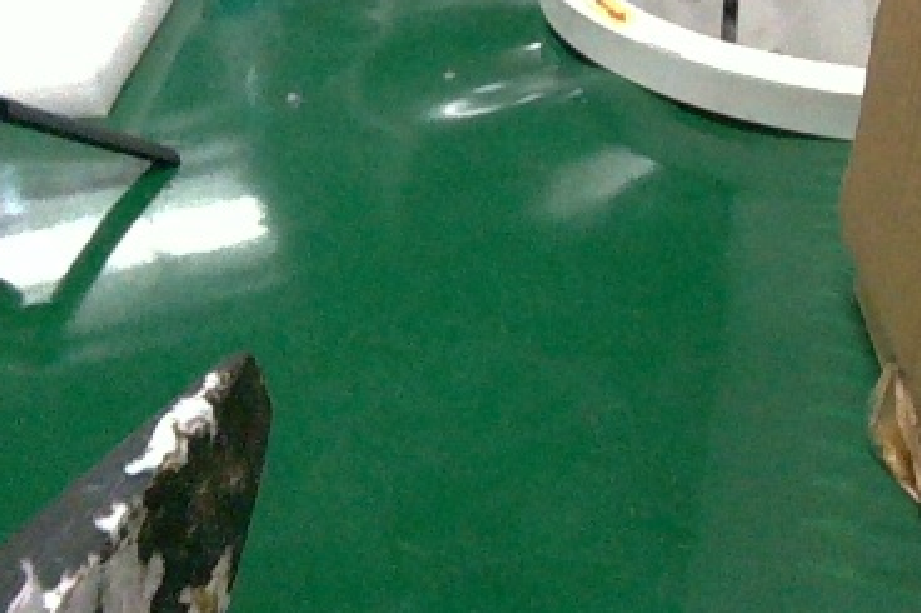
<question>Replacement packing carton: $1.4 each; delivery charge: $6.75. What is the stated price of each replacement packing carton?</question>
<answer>The stated price of each replacement packing carton is $1.4.</answer>
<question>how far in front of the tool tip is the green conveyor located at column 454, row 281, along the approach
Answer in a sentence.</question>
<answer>To be level with the green conveyor located at column 454, row 281, the gripper must still advance 33.3 cm.</answer>
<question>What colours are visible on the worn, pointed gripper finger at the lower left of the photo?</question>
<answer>The finger is mainly black, with white and grey worn patches.</answer>
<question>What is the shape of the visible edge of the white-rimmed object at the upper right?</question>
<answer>The visible edge is curved, like part of a circle.</answer>
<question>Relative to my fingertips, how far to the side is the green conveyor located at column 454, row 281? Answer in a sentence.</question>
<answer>For the fingers to line up with the green conveyor located at column 454, row 281, the hand should shift 8.4 cm to the left.</answer>
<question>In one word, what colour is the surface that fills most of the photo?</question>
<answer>Green</answer>
